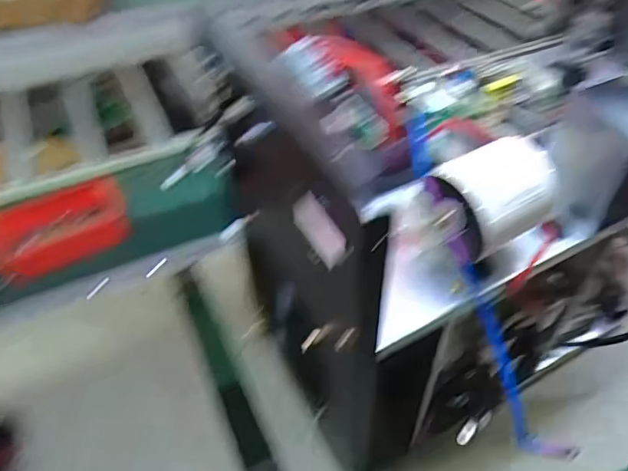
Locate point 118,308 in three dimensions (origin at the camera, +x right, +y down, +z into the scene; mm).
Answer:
(-306, 115, 782)

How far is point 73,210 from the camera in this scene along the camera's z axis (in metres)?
0.88

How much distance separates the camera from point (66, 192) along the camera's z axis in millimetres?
916

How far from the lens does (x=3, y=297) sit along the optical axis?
0.76 meters

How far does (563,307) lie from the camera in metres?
0.55

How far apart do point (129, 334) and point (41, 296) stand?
0.515 feet

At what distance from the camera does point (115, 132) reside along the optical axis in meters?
1.47

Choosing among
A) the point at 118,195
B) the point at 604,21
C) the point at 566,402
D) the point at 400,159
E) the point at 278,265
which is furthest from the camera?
the point at 118,195

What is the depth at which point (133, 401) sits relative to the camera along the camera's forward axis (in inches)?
27.21

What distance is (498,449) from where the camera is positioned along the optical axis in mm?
606

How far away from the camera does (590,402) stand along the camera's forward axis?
2.122 feet

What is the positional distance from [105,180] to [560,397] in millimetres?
850

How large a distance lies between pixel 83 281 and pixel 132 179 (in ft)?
0.72

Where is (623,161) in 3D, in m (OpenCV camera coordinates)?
(0.239, -0.057, 0.363)

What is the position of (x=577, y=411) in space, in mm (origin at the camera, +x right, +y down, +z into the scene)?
(355, 237, 639)

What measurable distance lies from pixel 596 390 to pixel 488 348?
8.63 inches

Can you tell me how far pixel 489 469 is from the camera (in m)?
0.60

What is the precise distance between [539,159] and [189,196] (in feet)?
2.06

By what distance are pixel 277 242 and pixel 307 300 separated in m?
0.07

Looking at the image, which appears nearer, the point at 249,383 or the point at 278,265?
the point at 278,265

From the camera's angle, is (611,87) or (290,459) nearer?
(611,87)

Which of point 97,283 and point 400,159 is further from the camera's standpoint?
point 97,283

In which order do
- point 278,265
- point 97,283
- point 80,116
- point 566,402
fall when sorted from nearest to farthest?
point 278,265 < point 566,402 < point 97,283 < point 80,116
